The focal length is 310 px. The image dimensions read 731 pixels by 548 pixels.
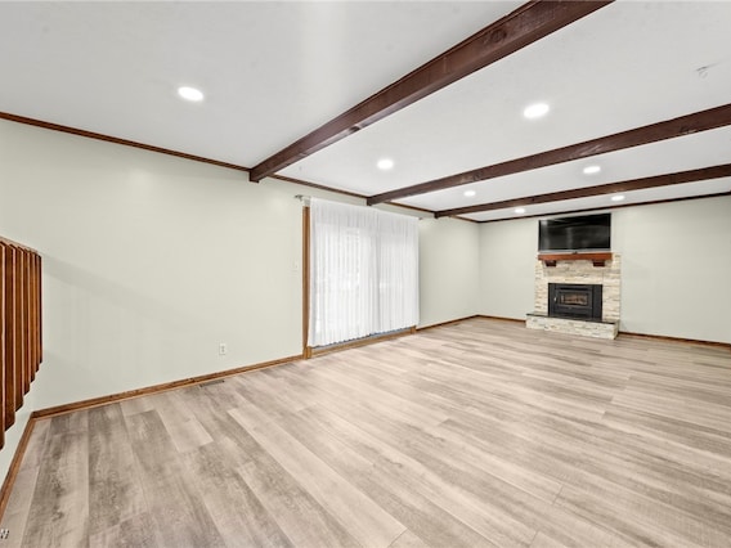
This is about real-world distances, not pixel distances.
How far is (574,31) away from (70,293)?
4047mm

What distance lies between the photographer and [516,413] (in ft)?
9.19

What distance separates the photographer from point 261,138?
2872 millimetres

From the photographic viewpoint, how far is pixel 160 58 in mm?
1750

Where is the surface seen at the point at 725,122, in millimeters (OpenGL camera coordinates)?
(2730, 1152, -2542)

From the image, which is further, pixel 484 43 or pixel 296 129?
pixel 296 129

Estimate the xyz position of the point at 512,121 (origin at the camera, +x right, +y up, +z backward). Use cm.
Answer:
(121, 126, -266)

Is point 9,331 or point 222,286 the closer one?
point 9,331

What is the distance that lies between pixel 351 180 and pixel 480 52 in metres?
2.76

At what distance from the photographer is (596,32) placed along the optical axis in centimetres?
167

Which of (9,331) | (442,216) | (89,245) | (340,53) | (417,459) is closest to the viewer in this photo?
(9,331)

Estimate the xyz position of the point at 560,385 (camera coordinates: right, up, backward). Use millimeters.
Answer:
(2084, -1204, -3486)

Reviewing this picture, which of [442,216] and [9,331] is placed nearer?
[9,331]

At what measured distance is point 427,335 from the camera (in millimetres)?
6010

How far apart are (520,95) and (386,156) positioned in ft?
4.68

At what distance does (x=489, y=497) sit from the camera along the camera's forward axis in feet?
5.88

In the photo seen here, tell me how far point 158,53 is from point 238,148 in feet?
4.60

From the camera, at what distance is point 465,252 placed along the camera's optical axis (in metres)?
7.55

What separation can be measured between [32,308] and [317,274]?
9.55ft

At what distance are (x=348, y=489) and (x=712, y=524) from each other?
72.5 inches

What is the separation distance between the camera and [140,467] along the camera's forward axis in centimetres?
194

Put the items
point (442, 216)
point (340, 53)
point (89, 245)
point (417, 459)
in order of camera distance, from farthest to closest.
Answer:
point (442, 216)
point (89, 245)
point (417, 459)
point (340, 53)

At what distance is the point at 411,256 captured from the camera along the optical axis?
5.86 meters
